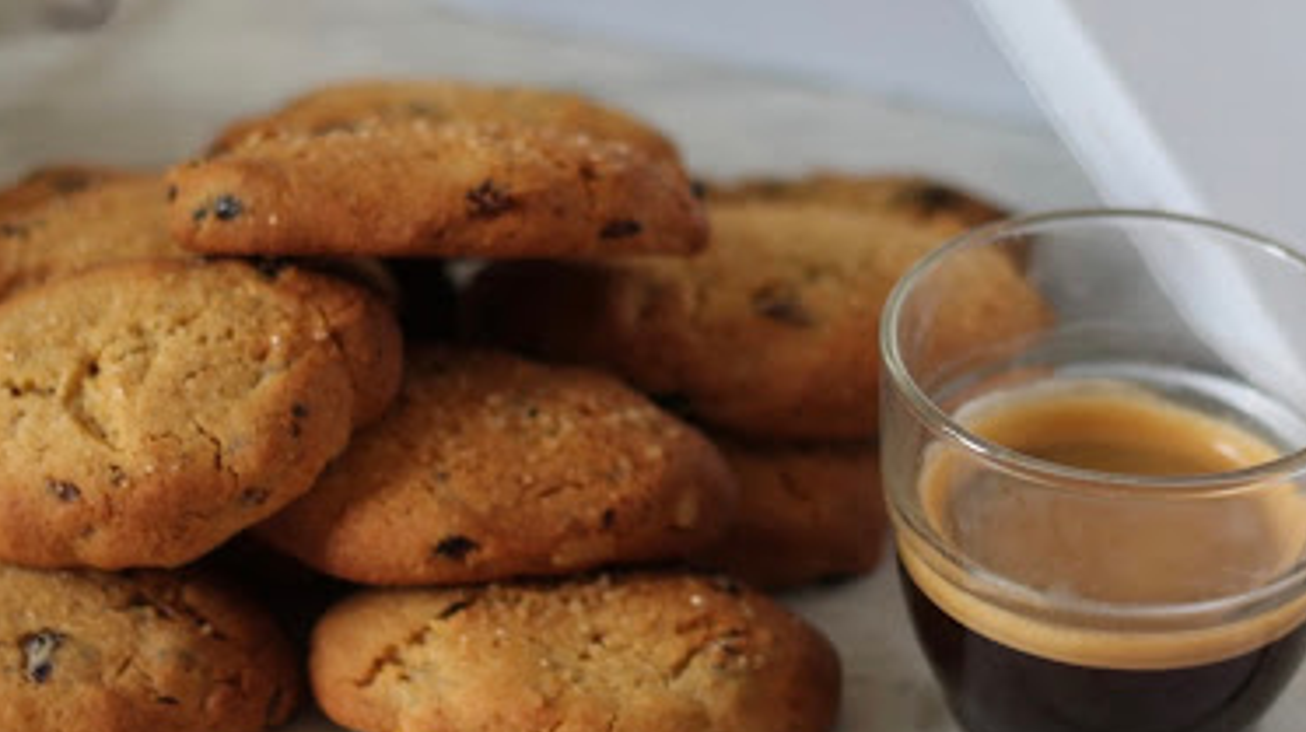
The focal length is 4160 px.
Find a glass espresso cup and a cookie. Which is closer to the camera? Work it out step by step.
Glass espresso cup: pixel (1118, 485), depth ≈ 50.7 cm
Cookie: pixel (733, 313), depth ≈ 57.7 cm
Comparison: 50.7 < 57.7
Answer: glass espresso cup
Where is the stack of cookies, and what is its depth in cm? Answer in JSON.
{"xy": [365, 450], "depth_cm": 54.2}
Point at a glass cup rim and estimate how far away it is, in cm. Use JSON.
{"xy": [1132, 481], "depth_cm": 50.5}
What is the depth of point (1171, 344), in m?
0.570
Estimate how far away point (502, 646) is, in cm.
53.0
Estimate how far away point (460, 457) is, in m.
0.539
